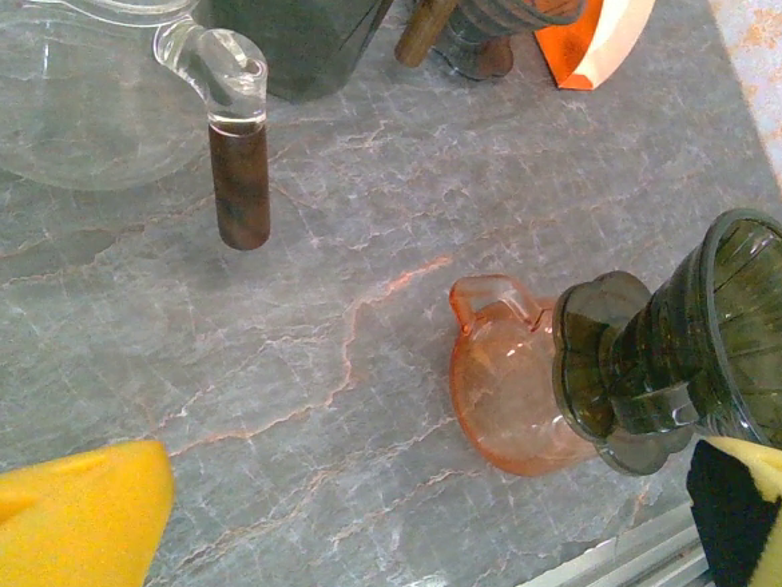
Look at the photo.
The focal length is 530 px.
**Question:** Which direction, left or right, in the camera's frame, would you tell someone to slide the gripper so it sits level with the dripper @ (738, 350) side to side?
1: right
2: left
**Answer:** 1: right

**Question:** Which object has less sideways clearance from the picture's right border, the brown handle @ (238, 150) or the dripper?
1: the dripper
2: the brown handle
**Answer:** 1: the dripper

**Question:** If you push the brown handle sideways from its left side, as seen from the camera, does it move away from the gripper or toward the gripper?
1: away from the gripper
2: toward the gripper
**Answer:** 2: toward the gripper

